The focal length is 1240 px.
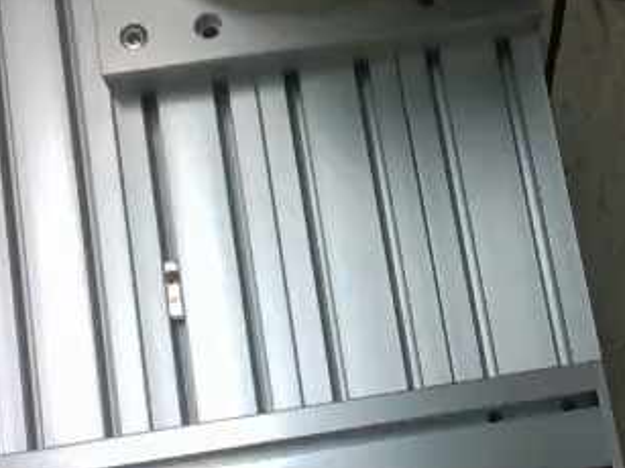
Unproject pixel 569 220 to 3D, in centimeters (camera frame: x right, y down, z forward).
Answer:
(10.5, -0.6, 50.5)

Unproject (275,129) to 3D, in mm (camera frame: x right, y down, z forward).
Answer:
(-15, -44, 524)

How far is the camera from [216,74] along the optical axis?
0.52 m

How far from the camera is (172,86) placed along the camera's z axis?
528 mm

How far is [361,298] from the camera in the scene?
501 millimetres

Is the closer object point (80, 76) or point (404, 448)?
point (404, 448)

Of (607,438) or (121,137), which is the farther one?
(121,137)

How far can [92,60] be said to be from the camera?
0.54 meters

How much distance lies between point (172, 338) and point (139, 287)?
0.082 feet

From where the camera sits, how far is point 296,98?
532 mm

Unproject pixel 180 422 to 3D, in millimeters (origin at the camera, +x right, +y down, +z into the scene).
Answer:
(-52, 74, 489)

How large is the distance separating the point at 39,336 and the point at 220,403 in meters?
0.08

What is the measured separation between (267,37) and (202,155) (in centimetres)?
5.5

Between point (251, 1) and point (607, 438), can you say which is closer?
point (607, 438)

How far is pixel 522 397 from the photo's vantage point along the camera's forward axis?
0.48 meters

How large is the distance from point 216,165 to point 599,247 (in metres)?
0.87

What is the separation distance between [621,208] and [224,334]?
90.5cm

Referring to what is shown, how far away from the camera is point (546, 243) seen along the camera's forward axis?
50.4 cm

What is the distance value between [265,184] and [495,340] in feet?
0.38

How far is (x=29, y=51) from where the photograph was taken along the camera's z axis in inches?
21.27

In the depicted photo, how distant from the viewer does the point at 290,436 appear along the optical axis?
1.577 ft
